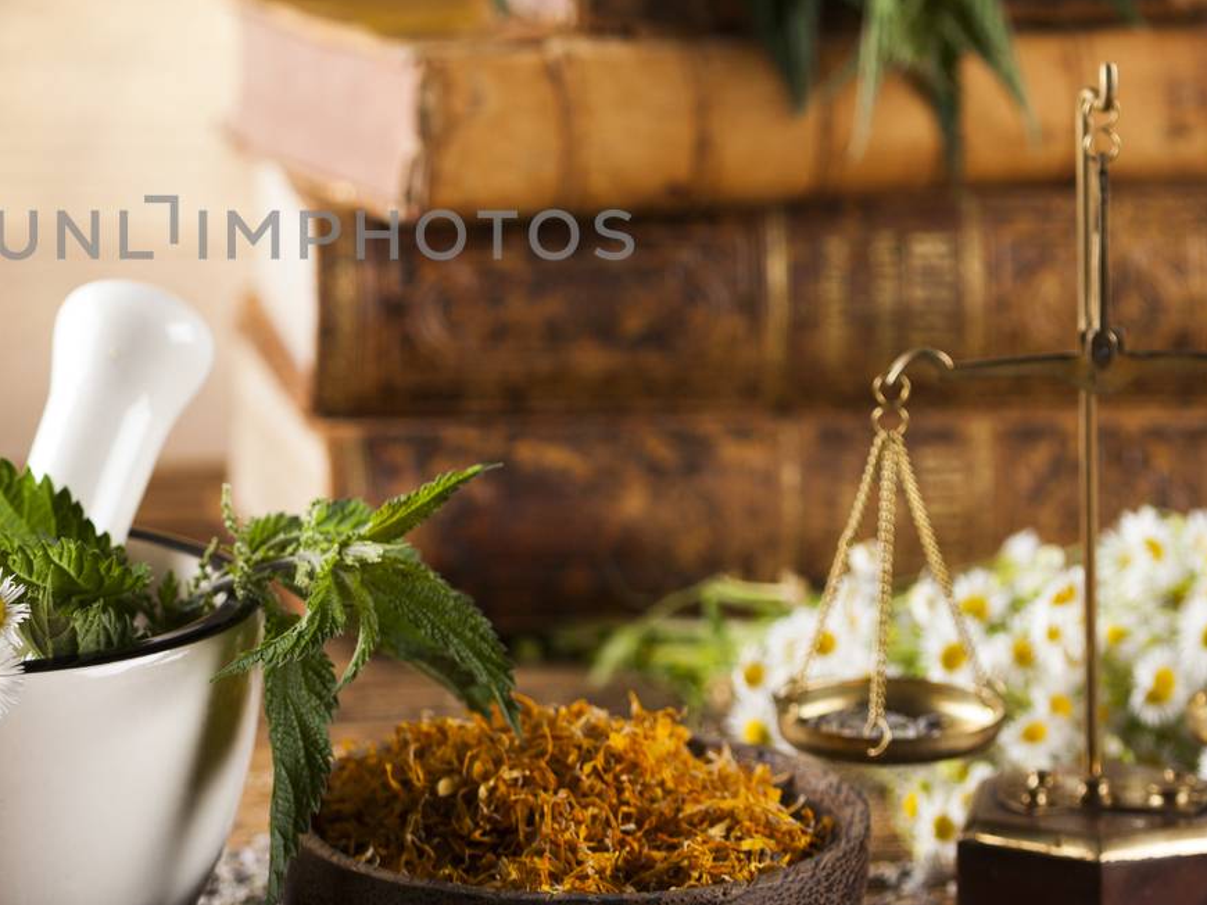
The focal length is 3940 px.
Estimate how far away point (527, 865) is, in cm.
80.0
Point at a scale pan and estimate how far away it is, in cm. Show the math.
Location: (908, 722)
Endpoints: (781, 722), (1003, 722)
Apparent size = 1003 - 781 = 222 px
Physical size ≈ 5.0 cm
Distance = focal length × physical size / apparent size = 3940 × 5.0 / 222 = 88.7 cm
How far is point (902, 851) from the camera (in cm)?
93.7
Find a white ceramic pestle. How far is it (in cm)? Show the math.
Location: (117, 393)
Endpoints: (86, 511), (149, 283)
Apparent size = √((149 - 86)² + (511 - 283)²) = 237 px
Physical size ≈ 5.2 cm
Distance = focal length × physical size / apparent size = 3940 × 5.2 / 237 = 86.4 cm
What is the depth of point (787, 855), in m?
0.813
